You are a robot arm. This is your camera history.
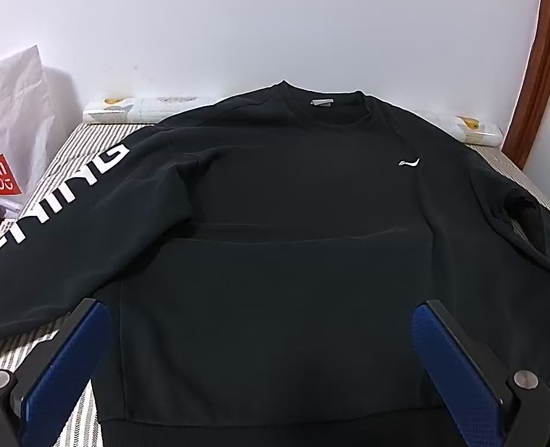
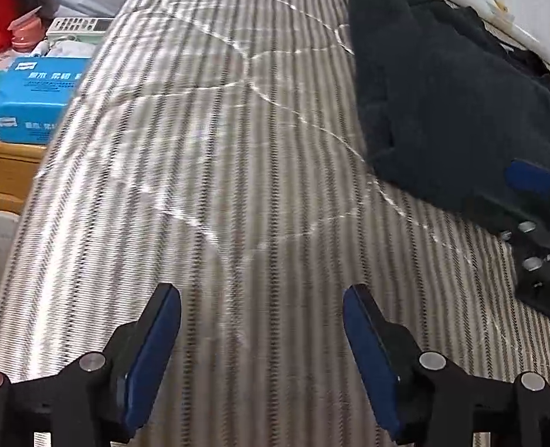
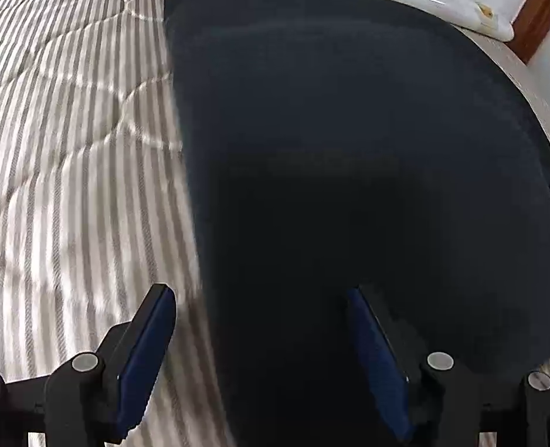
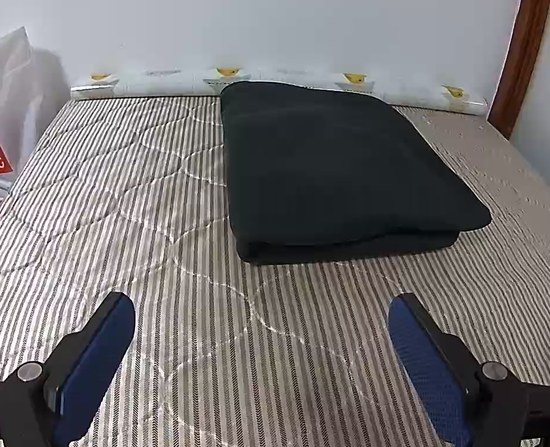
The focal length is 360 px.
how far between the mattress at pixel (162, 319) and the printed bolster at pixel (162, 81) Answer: ~492mm
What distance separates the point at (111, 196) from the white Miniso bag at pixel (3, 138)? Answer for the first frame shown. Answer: ~298mm
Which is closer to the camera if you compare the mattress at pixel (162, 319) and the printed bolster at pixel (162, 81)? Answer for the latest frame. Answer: the mattress
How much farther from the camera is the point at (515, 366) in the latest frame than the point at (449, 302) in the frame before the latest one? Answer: 147mm
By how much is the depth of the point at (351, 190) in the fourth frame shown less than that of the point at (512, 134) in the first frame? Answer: 440mm
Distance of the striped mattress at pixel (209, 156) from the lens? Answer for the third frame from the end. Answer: ~175mm
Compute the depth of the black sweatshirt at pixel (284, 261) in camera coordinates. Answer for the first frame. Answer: ~373mm
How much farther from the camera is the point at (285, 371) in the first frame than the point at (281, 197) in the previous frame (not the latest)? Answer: 135mm
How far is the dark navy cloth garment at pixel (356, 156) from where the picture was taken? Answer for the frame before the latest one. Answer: ~159mm
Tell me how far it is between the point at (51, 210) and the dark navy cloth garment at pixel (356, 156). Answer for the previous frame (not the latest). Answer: ~160mm
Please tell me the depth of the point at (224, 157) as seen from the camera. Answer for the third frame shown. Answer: ~146mm
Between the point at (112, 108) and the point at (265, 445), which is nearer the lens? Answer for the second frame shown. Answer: the point at (265, 445)
